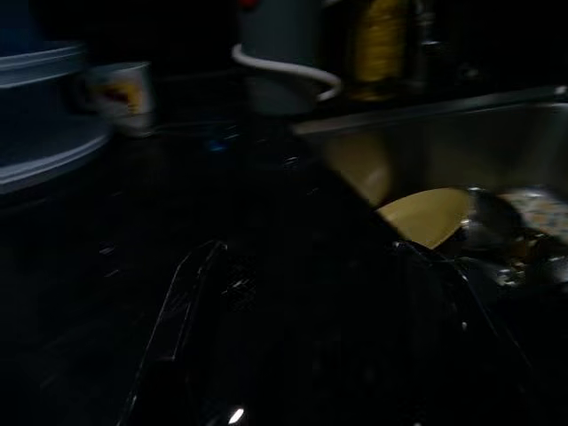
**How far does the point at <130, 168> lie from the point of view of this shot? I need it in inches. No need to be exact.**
15

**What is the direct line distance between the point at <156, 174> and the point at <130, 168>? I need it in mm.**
41

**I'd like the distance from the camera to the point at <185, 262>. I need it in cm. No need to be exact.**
9

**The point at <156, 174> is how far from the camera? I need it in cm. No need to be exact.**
37

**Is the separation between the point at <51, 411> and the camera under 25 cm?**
Yes

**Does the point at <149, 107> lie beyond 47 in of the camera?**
No

